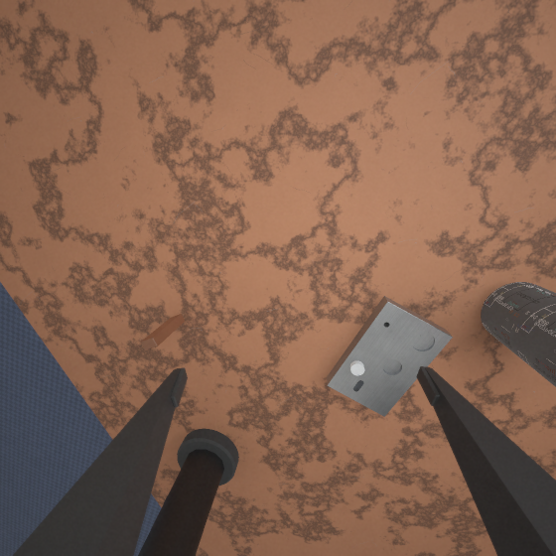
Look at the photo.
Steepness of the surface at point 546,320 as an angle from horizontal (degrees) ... 90
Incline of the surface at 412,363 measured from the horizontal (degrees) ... 0
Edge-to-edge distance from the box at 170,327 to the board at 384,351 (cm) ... 19.6
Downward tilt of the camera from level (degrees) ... 71
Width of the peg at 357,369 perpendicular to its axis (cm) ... 1.6
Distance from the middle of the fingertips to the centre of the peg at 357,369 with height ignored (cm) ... 12.8
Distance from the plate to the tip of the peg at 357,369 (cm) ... 0.6
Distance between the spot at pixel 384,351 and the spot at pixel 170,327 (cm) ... 25.1
